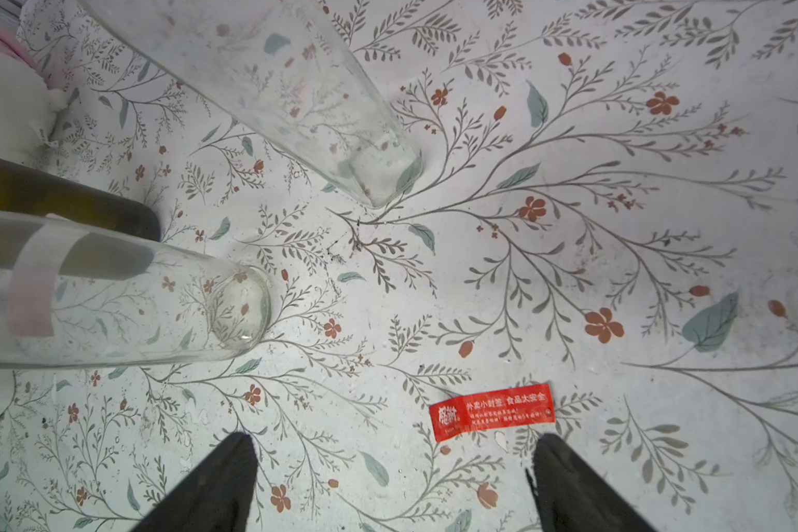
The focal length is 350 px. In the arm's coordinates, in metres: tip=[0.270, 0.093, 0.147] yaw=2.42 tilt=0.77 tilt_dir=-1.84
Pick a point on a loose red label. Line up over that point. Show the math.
Loose red label: at (493, 410)
Where the gripper would land: (481, 389)
Error right in the image ≈ 0.007 m
Error up in the image ≈ -0.011 m
Image right, in the arm's axes = (cos(yaw), sin(yaw)) = (cos(2.42), sin(2.42)) = (-0.751, 0.661)
Image up, in the arm's axes = (-sin(yaw), cos(yaw)) = (-0.661, -0.751)
Move = error right × image right + error up × image up = 0.007 × (-0.751, 0.661) + (-0.011) × (-0.661, -0.751) = (0.002, 0.013) m
Target = tip + move = (0.270, 0.093) + (0.002, 0.013) = (0.272, 0.106) m
Length of the move = √(0.002² + 0.013²) = 0.013 m
Already lined up (within 0.02 m)? 0.013 < 0.02, so yes
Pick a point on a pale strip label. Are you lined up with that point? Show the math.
Pale strip label: at (32, 286)
Where the gripper would land: (481, 389)
Error right in the image ≈ -0.182 m
Error up in the image ≈ 0.049 m
Image right, in the arm's axes = (cos(yaw), sin(yaw)) = (cos(2.42), sin(2.42)) = (-0.751, 0.661)
Image up, in the arm's axes = (-sin(yaw), cos(yaw)) = (-0.661, -0.751)
Move = error right × image right + error up × image up = -0.182 × (-0.751, 0.661) + 0.049 × (-0.661, -0.751) = (0.104, -0.157) m
Target = tip + move = (0.270, 0.093) + (0.104, -0.157) = (0.374, -0.064) m
Length of the move = √(0.104² + (-0.157)²) = 0.188 m
Lined up (within 0.02 m)? 0.188 ≥ 0.02, so no
